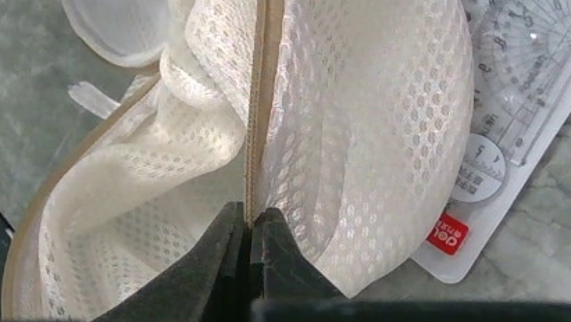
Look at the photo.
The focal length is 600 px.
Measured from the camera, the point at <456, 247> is 22 cm away.
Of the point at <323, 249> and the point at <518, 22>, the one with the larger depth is the point at <518, 22>.
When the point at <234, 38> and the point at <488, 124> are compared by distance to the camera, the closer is the point at <234, 38>.
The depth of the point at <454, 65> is 19 cm.
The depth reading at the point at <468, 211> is 21 cm.
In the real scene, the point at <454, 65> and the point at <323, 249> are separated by 7 cm, point to point.
